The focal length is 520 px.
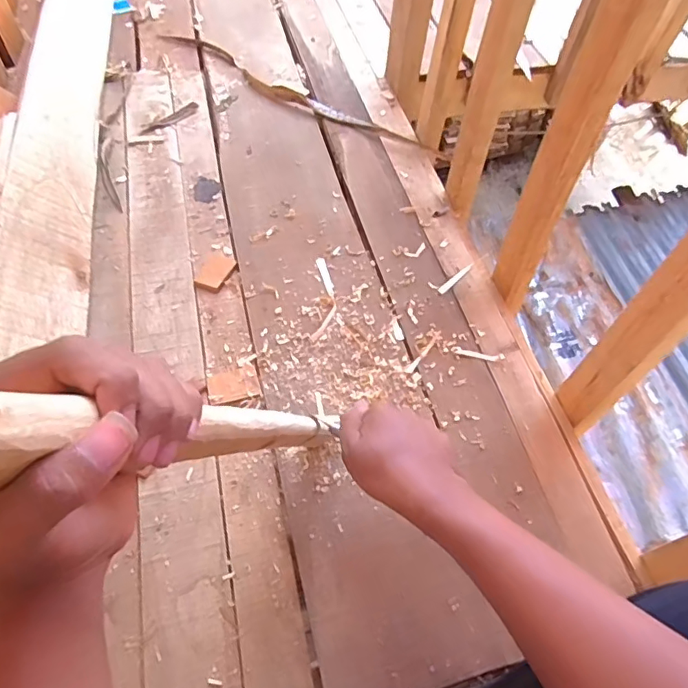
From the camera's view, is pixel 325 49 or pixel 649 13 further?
pixel 325 49

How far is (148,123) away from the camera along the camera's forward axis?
3.096ft

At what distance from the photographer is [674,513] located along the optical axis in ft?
3.53

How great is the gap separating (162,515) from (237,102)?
77.8 centimetres

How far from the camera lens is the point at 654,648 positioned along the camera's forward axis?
0.30m

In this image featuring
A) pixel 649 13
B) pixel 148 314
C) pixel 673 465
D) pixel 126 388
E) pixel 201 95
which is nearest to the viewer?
pixel 126 388

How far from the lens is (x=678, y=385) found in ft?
4.06

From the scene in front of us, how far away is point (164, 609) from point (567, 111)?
25.82 inches

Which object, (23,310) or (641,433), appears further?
(641,433)

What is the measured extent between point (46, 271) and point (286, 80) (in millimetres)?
641

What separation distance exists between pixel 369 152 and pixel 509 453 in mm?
584

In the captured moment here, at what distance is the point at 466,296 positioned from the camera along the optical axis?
0.75 metres

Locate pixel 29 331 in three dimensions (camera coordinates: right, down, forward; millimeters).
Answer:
(-367, -15, 607)

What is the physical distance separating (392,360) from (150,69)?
819 mm

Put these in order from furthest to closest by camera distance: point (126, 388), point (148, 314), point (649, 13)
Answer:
point (148, 314) > point (649, 13) > point (126, 388)

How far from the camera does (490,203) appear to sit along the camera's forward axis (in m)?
1.35

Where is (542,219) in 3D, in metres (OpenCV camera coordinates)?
(0.250, -0.157, 0.655)

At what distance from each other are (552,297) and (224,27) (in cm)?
98.4

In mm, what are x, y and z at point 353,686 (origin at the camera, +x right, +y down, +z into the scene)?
(9, 314, 476)

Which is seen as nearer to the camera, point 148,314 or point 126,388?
point 126,388

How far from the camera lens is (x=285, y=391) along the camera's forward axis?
64.2 cm

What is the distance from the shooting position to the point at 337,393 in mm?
645

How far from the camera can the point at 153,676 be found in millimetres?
475
